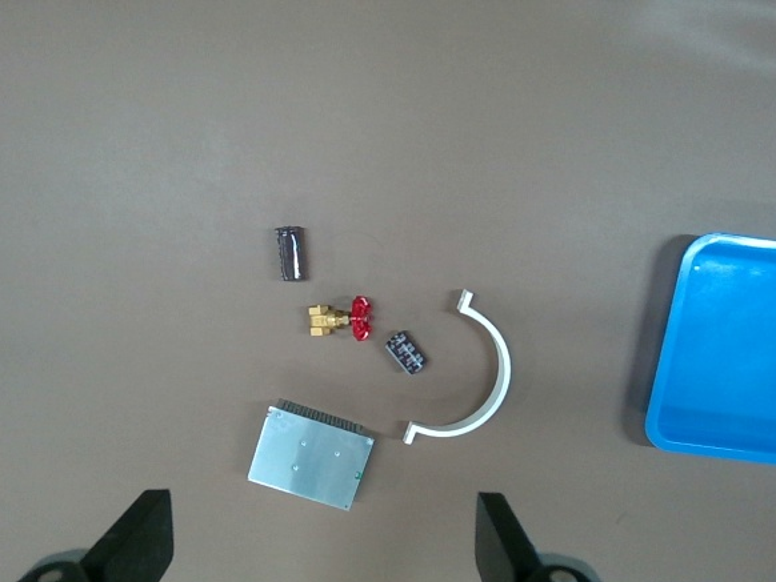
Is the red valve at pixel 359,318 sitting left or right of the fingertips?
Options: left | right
right
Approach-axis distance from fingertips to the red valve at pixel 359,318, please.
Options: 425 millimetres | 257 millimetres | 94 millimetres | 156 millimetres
425 millimetres
